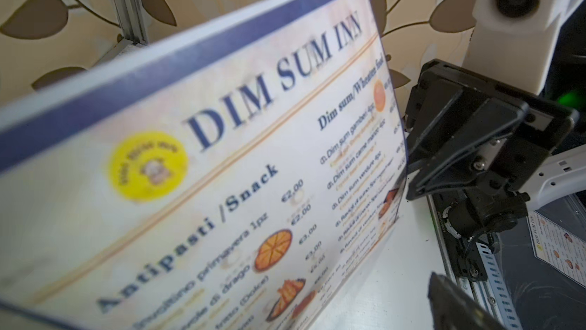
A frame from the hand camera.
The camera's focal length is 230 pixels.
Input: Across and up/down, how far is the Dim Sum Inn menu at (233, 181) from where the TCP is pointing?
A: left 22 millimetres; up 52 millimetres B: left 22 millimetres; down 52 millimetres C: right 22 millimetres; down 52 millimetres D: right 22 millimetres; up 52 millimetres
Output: A
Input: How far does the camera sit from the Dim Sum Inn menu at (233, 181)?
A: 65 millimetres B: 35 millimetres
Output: A
